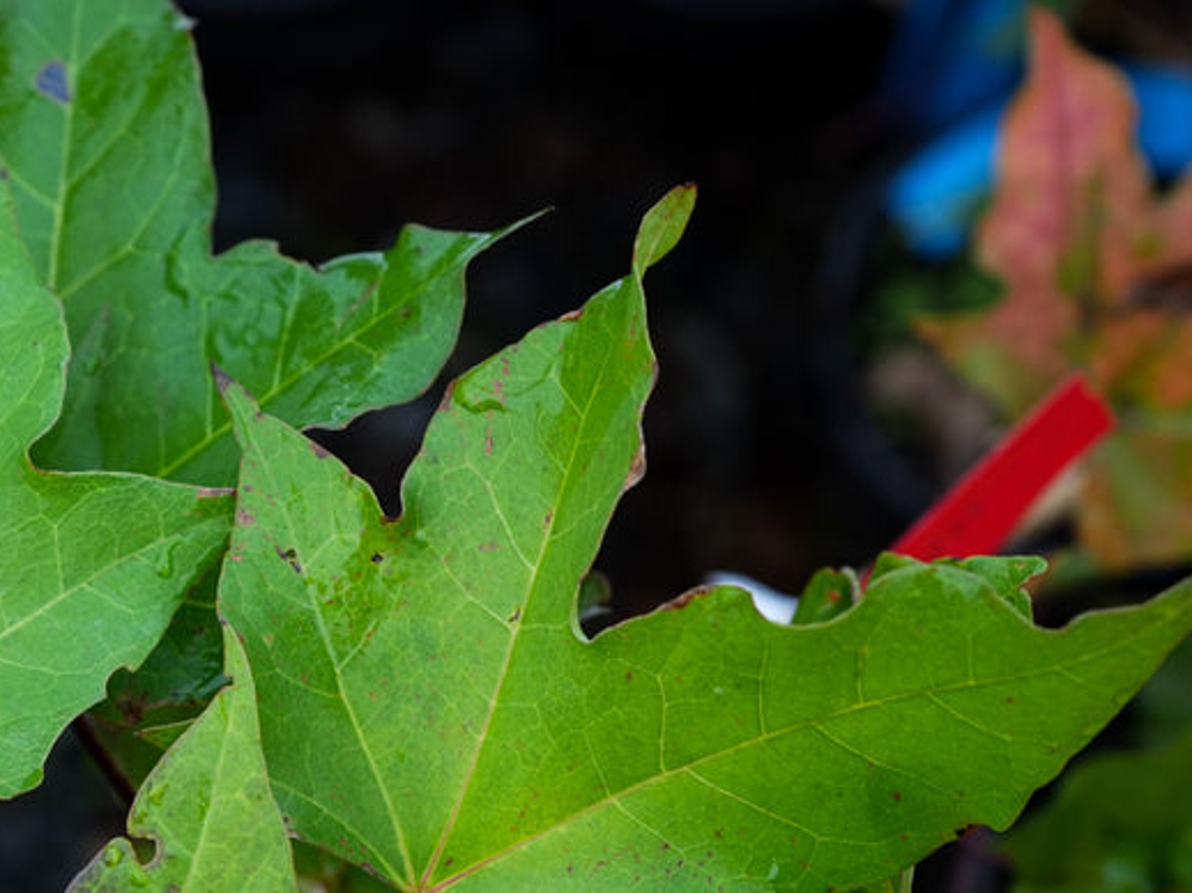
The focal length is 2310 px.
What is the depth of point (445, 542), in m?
0.272
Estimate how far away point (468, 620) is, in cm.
27.3
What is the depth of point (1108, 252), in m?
0.446
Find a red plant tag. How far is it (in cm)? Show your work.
Position in the image: (1011, 477)
Opposite edges: (919, 560), (1098, 397)
Apparent span = √((1098 − 919)² + (560 − 397)²) = 242 px
Real span ≈ 3.4 cm
Depth = focal length × real span / apparent span = 2310 × 3.4 / 242 = 32.5 cm
